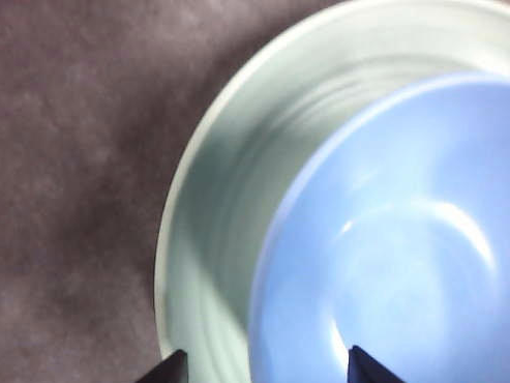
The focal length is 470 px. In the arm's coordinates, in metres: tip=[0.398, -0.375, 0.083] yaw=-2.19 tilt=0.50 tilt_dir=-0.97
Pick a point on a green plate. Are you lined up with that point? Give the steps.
Green plate: at (214, 258)
Going straight down, the gripper lands at: (273, 362)
Gap right in the image ≈ -0.013 m
Gap up in the image ≈ 0.031 m
Image right, in the arm's axes = (cos(yaw), sin(yaw)) = (cos(-2.19), sin(-2.19)) = (-0.580, -0.814)
Image up, in the arm's axes = (-sin(yaw), cos(yaw)) = (0.814, -0.580)
Move = gap right × image right + gap up × image up = -0.013 × (-0.580, -0.814) + 0.031 × (0.814, -0.580) = (0.033, -0.007) m
New position = tip + move = (0.398, -0.375) + (0.033, -0.007) = (0.431, -0.382) m
Distance to move = √(0.033² + (-0.007)²) = 0.034 m
Lined up (within 0.02 m)? 0.034 ≥ 0.02, so no
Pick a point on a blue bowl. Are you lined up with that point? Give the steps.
Blue bowl: at (428, 280)
Going straight down, the gripper lands at: (273, 362)
Gap right in the image ≈ 0.070 m
Gap up in the image ≈ 0.024 m
Image right, in the arm's axes = (cos(yaw), sin(yaw)) = (cos(-2.19), sin(-2.19)) = (-0.580, -0.814)
Image up, in the arm's axes = (-sin(yaw), cos(yaw)) = (0.814, -0.580)
Move = gap right × image right + gap up × image up = 0.070 × (-0.580, -0.814) + 0.024 × (0.814, -0.580) = (-0.021, -0.071) m
New position = tip + move = (0.398, -0.375) + (-0.021, -0.071) = (0.377, -0.446) m
Distance to move = √((-0.021)² + (-0.071)²) = 0.074 m
Lined up (within 0.02 m)? 0.074 ≥ 0.02, so no
